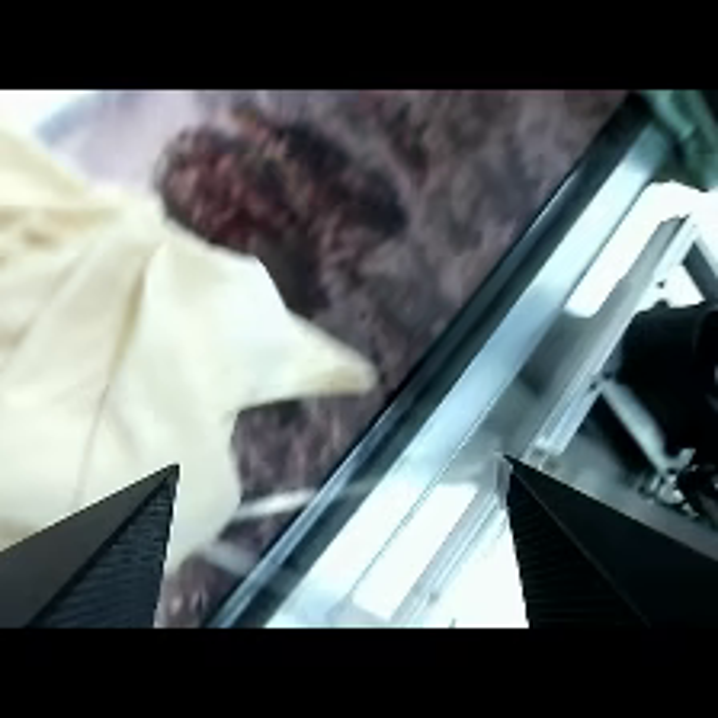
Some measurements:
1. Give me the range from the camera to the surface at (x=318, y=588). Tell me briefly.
The camera is separated from the surface at (x=318, y=588) by 53.8 centimeters.
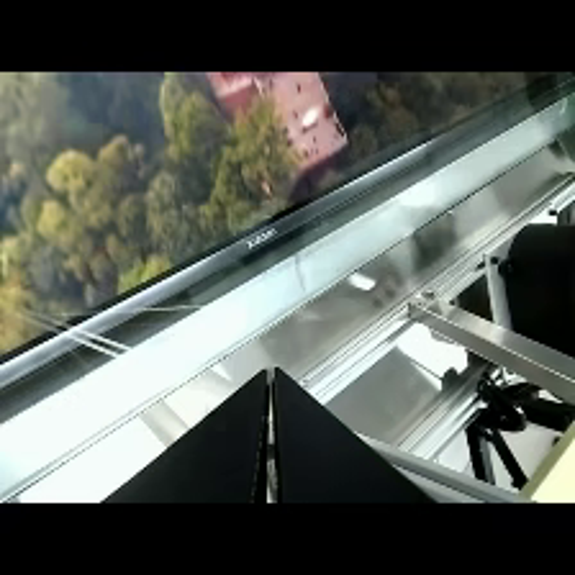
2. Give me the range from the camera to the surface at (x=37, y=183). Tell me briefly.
The camera is separated from the surface at (x=37, y=183) by 34.5 centimeters.
